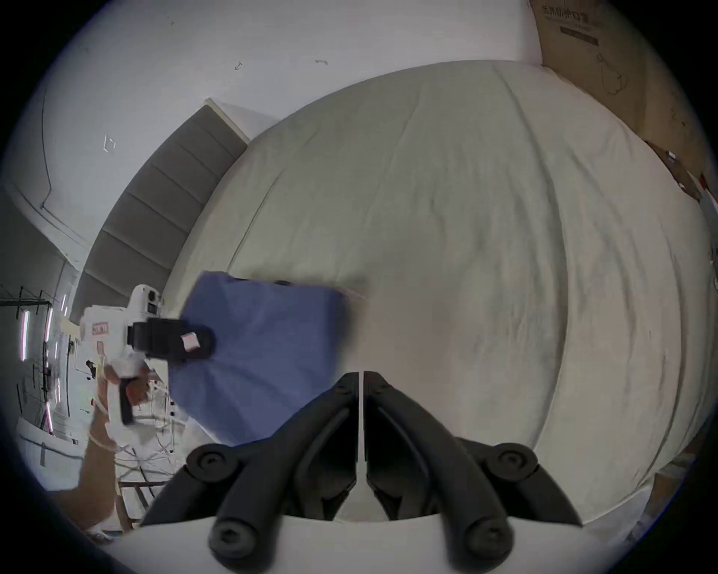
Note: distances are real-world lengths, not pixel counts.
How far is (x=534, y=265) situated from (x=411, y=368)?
0.143 metres

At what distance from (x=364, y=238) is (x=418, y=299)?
0.098 m

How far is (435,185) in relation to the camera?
22.7 centimetres

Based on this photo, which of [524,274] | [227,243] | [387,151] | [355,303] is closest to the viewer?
[524,274]

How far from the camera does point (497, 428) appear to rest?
0.115 metres

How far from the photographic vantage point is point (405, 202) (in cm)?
23.5

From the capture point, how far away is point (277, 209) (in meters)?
0.357

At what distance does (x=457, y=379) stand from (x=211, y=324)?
0.282 meters

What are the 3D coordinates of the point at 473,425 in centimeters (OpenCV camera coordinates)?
(8.7, 10.5, 12.4)

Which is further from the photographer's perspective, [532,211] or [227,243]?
[227,243]

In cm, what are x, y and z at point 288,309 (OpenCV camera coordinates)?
(-6.9, 2.2, 20.2)

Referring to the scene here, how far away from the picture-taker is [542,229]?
0.500 feet

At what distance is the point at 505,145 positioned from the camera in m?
0.205

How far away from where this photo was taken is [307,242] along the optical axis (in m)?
0.279

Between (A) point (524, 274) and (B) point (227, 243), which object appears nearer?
(A) point (524, 274)

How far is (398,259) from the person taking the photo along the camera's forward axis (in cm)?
20.9

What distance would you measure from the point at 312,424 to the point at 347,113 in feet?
2.105

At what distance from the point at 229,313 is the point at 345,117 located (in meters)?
0.535

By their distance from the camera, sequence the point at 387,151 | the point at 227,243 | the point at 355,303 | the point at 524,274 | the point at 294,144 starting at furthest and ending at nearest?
the point at 294,144, the point at 227,243, the point at 387,151, the point at 355,303, the point at 524,274

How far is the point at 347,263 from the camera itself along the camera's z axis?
235 millimetres

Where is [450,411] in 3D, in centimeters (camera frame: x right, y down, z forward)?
(7.1, 9.6, 13.6)

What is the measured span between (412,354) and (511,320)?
0.288 ft

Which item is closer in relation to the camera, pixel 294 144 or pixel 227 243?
pixel 227 243
